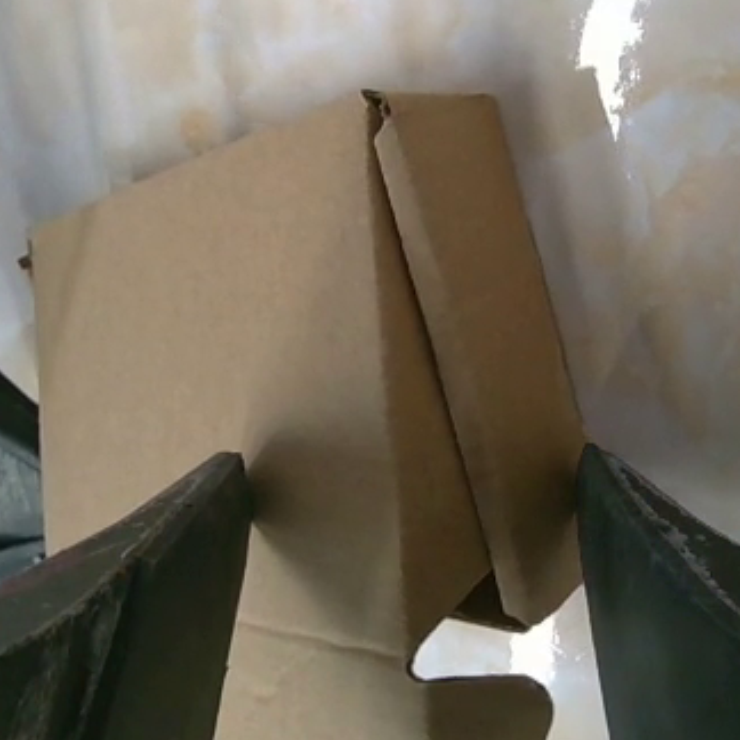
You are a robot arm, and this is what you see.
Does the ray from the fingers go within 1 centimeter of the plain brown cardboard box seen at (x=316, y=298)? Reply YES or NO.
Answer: NO
